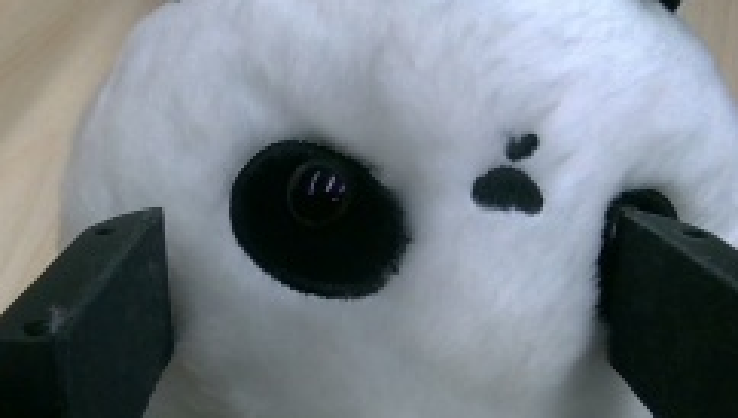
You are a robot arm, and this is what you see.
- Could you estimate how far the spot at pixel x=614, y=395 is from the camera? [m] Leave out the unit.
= 0.094
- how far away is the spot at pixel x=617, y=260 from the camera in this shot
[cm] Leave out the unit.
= 9.0
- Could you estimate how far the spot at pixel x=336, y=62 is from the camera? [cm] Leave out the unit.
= 10.0
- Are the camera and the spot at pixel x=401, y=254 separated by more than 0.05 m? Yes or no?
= yes
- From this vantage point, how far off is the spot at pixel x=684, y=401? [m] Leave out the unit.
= 0.078
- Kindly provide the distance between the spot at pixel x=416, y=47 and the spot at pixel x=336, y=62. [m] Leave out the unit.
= 0.012
